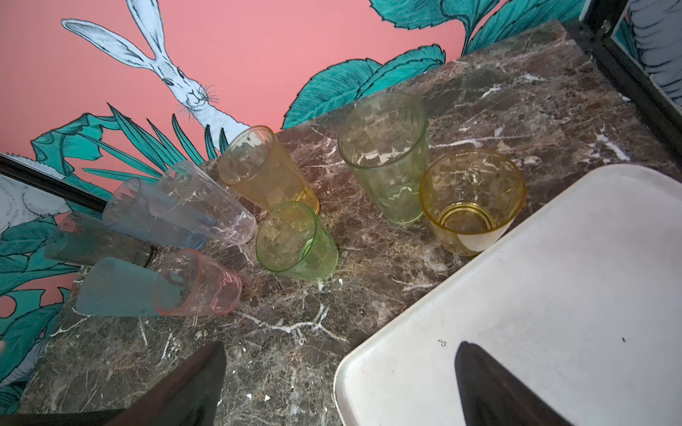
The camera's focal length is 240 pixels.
Looking at a see-through print of this image from behind, is the teal tumbler at (118, 287) to the left or right of the tall amber tumbler at (265, 173)?
Options: left | right
right
Is the short yellow tumbler at (468, 203) the wrong answer to 'which is more to the left in this image, the short yellow tumbler at (468, 203) or the tall amber tumbler at (265, 173)?'
Options: no | yes
yes
Turned upside down by a half turn, would the image show the short yellow tumbler at (468, 203) in its left half?
Options: no | yes
yes
Camera's-eye view: which sideways move, left or right, would carry the gripper clear of the teal tumbler at (118, 287)?
Options: right | left
right
